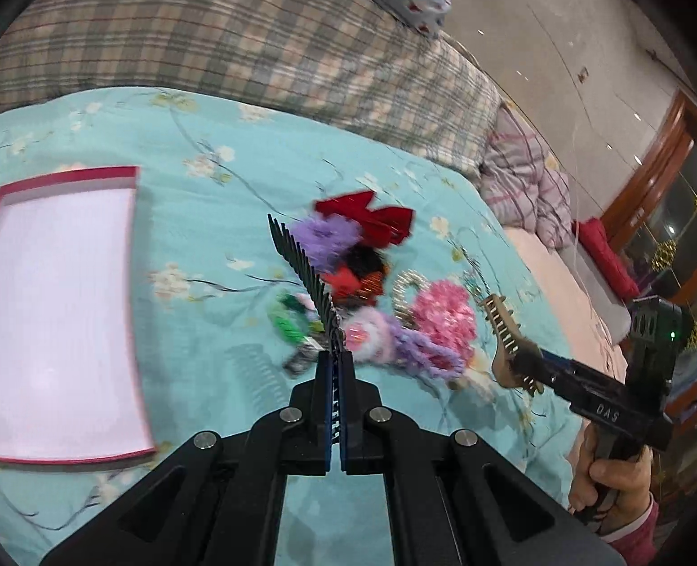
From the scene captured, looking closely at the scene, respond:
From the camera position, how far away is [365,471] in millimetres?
66

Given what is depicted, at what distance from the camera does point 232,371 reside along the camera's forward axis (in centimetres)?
20.5

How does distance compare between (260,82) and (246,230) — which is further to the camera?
(260,82)

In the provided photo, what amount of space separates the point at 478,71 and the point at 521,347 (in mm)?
782

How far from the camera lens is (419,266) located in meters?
0.362

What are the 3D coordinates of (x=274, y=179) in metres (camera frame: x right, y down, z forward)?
(-0.097, -0.140, 0.346)

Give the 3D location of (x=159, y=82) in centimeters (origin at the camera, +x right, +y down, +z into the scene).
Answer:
(-29.7, -32.7, 27.9)

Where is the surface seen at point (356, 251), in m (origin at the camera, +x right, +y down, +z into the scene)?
(0.008, -0.034, 0.306)

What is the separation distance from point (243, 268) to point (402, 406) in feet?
0.663

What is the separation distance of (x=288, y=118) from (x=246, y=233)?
26.2 centimetres

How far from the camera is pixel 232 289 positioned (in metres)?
0.248

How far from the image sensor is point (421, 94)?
0.529 m

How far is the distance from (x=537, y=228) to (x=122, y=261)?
128.3 cm

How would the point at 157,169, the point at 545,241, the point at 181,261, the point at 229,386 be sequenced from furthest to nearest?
1. the point at 545,241
2. the point at 157,169
3. the point at 181,261
4. the point at 229,386

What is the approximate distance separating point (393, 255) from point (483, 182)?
1.846ft

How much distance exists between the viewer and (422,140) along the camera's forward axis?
0.613 m

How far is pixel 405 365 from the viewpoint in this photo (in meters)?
0.248

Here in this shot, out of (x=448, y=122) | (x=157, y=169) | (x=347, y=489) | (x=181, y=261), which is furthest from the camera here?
(x=448, y=122)

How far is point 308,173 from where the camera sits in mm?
375

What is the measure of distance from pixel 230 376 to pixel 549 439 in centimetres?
41.8

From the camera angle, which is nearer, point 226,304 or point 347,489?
point 347,489

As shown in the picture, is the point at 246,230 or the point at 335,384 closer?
the point at 335,384

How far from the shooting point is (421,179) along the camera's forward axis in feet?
1.718
